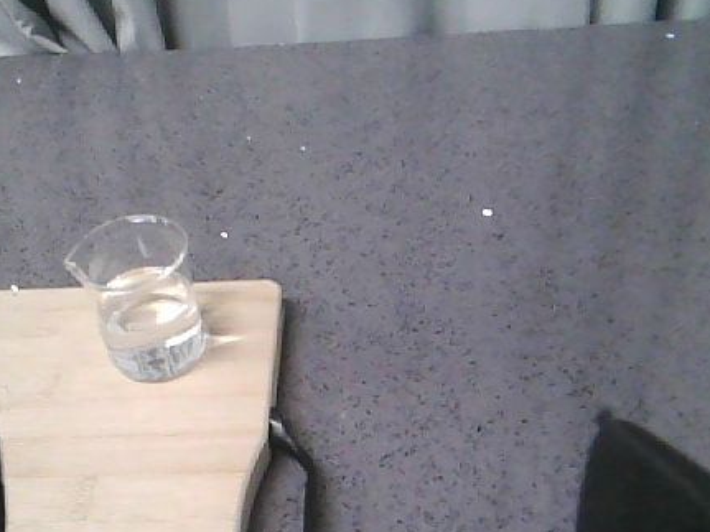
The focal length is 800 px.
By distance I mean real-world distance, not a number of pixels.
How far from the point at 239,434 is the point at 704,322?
0.736 ft

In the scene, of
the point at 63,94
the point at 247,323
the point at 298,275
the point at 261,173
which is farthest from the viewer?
the point at 63,94

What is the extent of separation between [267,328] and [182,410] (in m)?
0.059

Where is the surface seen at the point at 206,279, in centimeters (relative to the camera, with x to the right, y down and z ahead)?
(-8.1, 0.7, 43.8)

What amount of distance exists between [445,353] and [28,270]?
0.241 m

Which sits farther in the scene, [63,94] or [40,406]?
[63,94]

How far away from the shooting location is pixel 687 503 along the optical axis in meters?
0.091

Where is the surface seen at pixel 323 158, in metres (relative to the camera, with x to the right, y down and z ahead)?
(-0.021, -0.070, 0.526)

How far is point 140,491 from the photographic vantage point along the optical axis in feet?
1.022

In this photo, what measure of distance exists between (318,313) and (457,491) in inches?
4.81

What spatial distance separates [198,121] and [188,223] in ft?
0.412

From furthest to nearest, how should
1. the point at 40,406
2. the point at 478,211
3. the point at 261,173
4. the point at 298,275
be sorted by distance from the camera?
the point at 261,173 > the point at 478,211 > the point at 298,275 > the point at 40,406

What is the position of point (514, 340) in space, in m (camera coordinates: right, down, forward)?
(0.076, 0.035, 0.391)

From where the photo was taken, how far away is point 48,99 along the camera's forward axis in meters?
0.614

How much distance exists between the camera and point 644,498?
0.094 m

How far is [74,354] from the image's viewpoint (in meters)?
0.372

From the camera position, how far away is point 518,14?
25.70 inches

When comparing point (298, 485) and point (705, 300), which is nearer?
point (298, 485)

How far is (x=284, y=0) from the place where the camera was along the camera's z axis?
0.658m

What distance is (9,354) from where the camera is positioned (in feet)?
1.228

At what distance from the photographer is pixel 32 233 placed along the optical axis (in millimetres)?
479

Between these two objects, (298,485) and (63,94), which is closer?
(298,485)

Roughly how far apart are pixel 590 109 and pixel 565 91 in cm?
3.0
